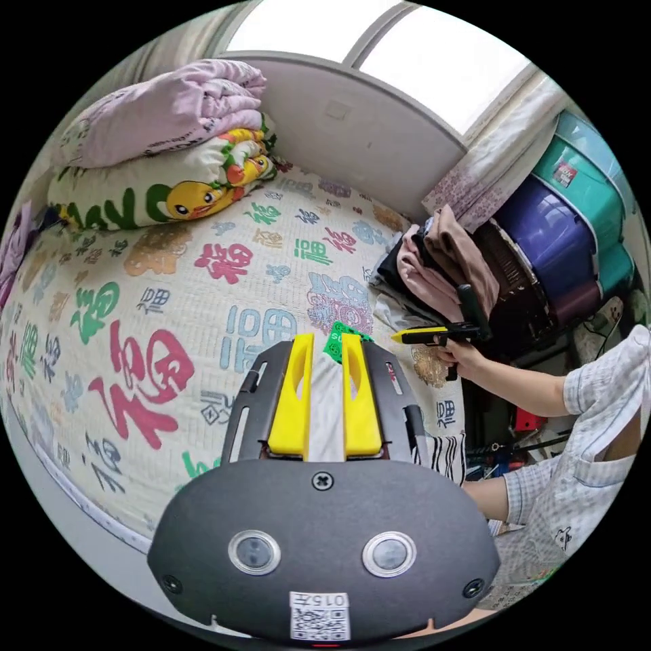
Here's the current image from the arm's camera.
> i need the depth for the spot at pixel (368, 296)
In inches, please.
20.0
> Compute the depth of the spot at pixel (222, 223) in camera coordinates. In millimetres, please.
424
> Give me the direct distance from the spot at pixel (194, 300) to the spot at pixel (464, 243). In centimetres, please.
65.2
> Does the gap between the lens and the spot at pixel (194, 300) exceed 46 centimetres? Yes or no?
No.
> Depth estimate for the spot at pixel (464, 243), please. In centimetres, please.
39.7
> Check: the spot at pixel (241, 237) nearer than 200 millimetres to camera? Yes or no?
No.
